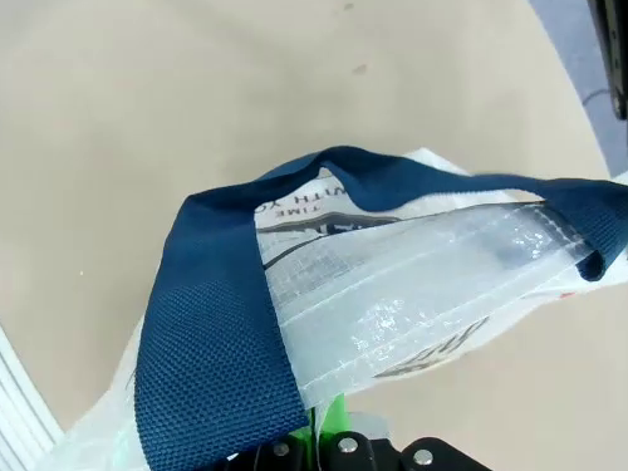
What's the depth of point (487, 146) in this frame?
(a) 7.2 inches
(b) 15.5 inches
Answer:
b
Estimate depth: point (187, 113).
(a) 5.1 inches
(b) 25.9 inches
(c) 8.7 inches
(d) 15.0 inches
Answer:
d
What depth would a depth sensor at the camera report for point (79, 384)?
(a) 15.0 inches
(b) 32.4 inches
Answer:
a
